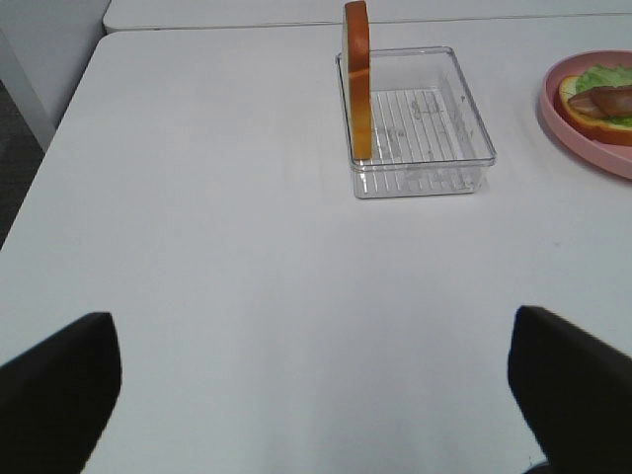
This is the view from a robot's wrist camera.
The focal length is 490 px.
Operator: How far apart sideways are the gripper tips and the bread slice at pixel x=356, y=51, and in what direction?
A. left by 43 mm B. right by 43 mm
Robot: B.
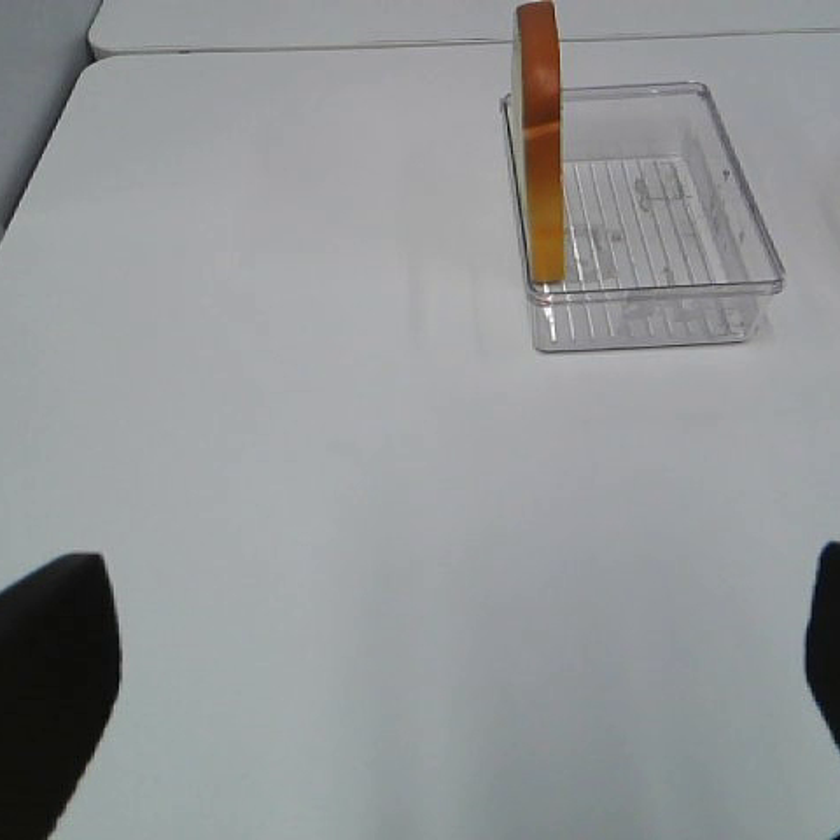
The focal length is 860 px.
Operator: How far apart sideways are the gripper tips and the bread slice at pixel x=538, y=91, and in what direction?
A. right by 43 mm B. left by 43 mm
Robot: A.
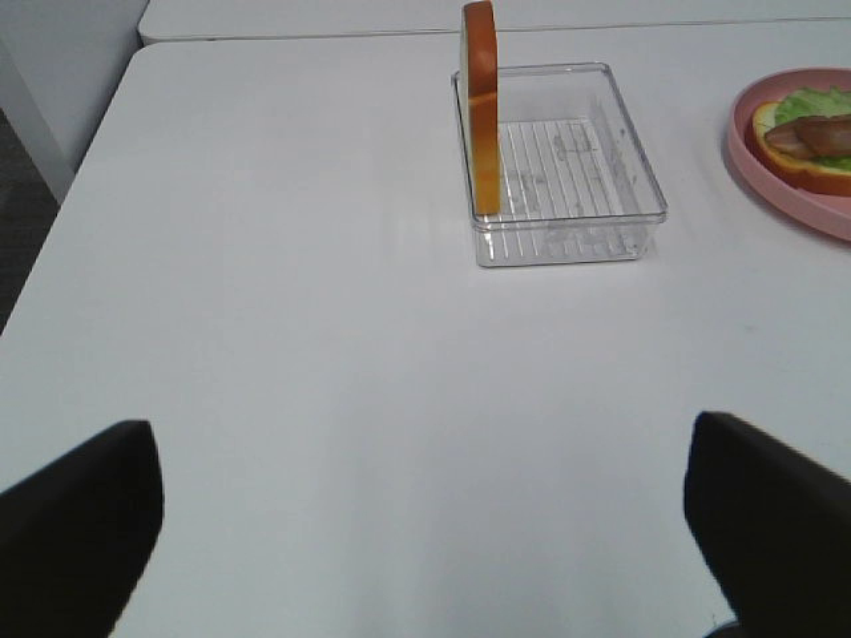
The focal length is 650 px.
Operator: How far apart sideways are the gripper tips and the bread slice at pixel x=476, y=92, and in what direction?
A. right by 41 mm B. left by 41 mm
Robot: A.
